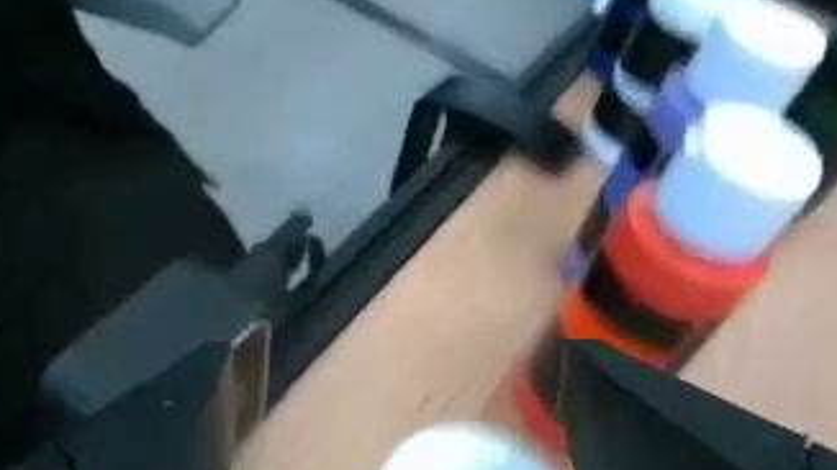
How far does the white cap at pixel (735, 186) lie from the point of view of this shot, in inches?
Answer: 6.4 in
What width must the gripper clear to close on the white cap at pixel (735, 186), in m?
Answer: 0.025 m
